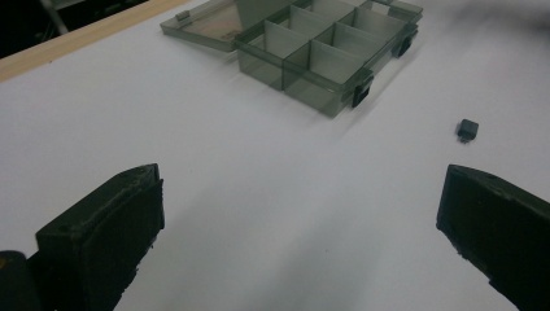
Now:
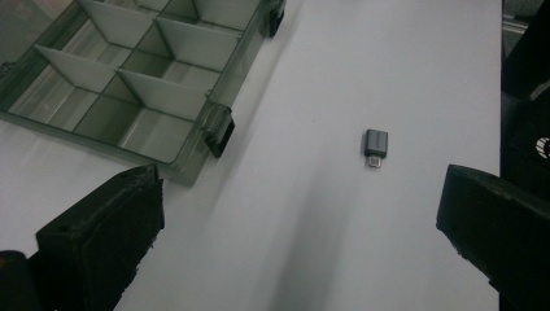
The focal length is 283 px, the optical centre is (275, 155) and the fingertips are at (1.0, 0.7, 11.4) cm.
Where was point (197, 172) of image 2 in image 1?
[338, 112]
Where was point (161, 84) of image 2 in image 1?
[335, 52]
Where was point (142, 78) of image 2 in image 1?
[324, 47]
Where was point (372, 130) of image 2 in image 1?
[467, 120]
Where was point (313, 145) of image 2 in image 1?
[419, 120]
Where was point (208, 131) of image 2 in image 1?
[358, 83]
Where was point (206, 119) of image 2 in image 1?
[361, 75]
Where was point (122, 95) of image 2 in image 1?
[299, 60]
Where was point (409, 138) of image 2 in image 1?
[495, 132]
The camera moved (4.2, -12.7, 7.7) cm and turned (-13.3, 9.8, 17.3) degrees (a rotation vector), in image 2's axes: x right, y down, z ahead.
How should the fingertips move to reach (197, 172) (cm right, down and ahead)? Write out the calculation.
Match in image 1: (338, 112)
Lens distortion: small
Corrected for the turn = (338, 112) rotated by (13.3, -9.8, -17.3) degrees = (265, 33)
Disparity in y = 33 - 172 = -139 px
Pixels from centre = 33 - 155 = -122 px
Depth = (focal length · move down - pixels from centre · move ahead) / disparity = (283 · (-12.7) - (-122) · 7.7) / (-139) = (-3594.1 - (-939.4)) / (-139) = -2654.7 / (-139) = 19.1 cm
Right of the camera = (x - centre x) · depth / focal length = (197 - 275) · 19.1 / 283 = -5.3 cm
Down from the camera = (y - centre y) · depth / focal length = (172 - 155) · 19.1 / 283 = 1.1 cm
Offset = (right, down, depth) - fingertips = (-5.3, 1.1, 19.1) - (1.0, 0.7, 11.4) = (-6.3, 0.4, 7.7) cm
Between the fingers? no
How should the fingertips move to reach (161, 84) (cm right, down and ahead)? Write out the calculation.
Match in image 1: (335, 52)
Lens distortion: small
Corrected for the turn = (335, 52) rotated by (13.3, -9.8, -17.3) degrees = (243, -36)
Disparity in y = -36 - 84 = -120 px
Pixels from centre = -36 - 155 = -191 px
Depth = (focal length · move down - pixels from centre · move ahead) / disparity = (283 · (-12.7) - (-191) · 7.7) / (-120) = (-3594.1 - (-1470.7)) / (-120) = -2123.4 / (-120) = 17.7 cm
Right of the camera = (x - centre x) · depth / focal length = (161 - 275) · 17.7 / 283 = -7.1 cm
Down from the camera = (y - centre y) · depth / focal length = (84 - 155) · 17.7 / 283 = -4.4 cm
Offset = (right, down, depth) - fingertips = (-7.1, -4.4, 17.7) - (1.0, 0.7, 11.4) = (-8.1, -5.1, 6.3) cm
Between the fingers? no
